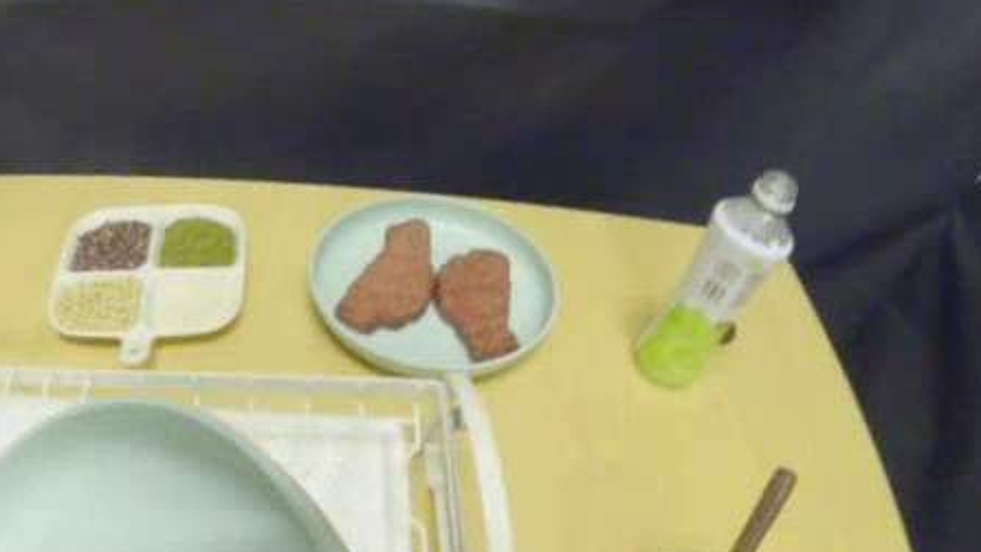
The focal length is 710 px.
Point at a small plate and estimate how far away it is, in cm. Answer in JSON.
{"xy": [421, 348], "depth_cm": 53.2}
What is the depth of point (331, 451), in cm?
46.1
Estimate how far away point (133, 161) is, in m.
0.707
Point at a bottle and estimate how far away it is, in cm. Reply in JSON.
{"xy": [742, 249], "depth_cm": 42.1}
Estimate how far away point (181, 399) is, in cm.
47.6
